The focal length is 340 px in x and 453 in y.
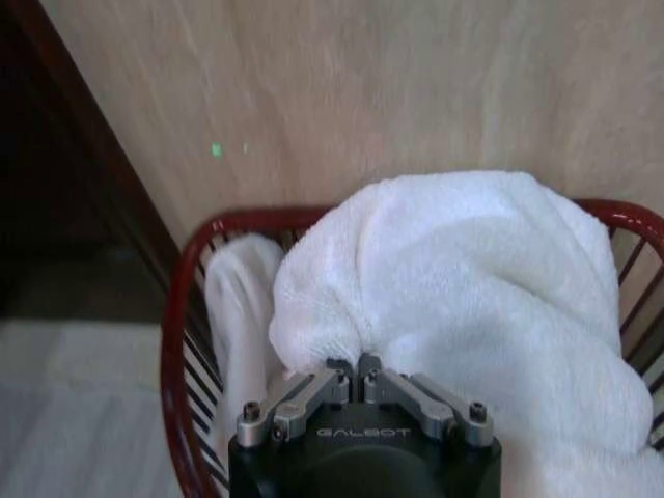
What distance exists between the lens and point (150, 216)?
1.146 ft

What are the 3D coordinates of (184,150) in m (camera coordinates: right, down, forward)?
(-0.133, -0.070, 0.293)

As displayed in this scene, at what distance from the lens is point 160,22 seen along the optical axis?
0.229 m

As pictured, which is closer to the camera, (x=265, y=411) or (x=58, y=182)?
(x=265, y=411)

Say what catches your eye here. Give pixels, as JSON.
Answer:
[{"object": "towel", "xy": [467, 301]}]

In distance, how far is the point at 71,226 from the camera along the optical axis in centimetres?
56.0

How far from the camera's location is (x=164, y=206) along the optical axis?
0.337 m

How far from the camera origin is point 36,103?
254mm

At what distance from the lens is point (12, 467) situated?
24.37 inches

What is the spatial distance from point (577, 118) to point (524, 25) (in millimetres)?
69

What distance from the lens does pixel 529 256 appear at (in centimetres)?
21.3

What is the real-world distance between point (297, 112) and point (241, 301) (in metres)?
0.129

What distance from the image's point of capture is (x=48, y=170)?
19.03 inches

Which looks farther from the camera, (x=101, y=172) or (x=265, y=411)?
(x=101, y=172)

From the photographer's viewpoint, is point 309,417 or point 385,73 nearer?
point 309,417

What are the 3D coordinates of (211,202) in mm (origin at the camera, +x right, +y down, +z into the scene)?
(-121, -39, 327)

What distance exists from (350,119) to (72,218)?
535mm

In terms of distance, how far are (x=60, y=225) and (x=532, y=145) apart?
2.261ft
